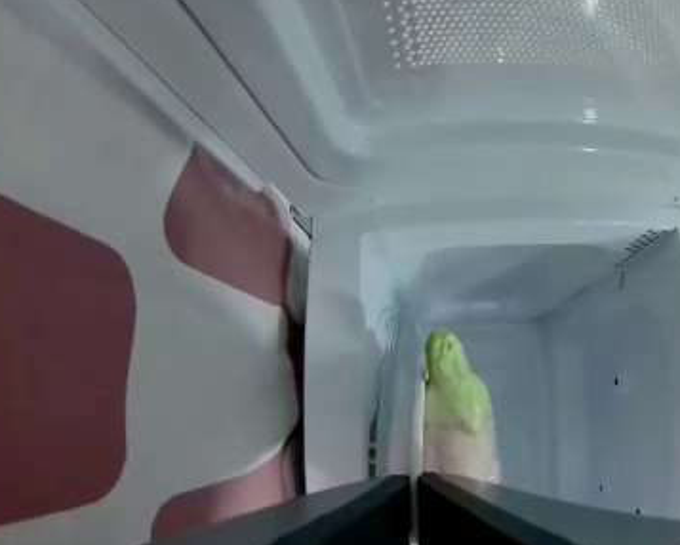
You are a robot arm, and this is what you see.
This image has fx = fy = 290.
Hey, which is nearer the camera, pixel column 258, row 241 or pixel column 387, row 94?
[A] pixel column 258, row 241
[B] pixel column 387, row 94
[B] pixel column 387, row 94

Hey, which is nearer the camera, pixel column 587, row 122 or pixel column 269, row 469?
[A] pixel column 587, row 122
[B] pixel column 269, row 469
[A] pixel column 587, row 122

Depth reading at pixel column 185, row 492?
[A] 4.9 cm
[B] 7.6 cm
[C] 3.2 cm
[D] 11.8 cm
[B] 7.6 cm

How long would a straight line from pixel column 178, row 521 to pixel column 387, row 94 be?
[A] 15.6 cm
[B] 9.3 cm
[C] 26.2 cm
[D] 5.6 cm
[A] 15.6 cm

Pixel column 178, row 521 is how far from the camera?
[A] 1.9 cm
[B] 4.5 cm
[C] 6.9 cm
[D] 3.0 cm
[C] 6.9 cm

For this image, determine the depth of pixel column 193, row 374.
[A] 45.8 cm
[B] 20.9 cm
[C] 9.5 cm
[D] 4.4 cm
[C] 9.5 cm

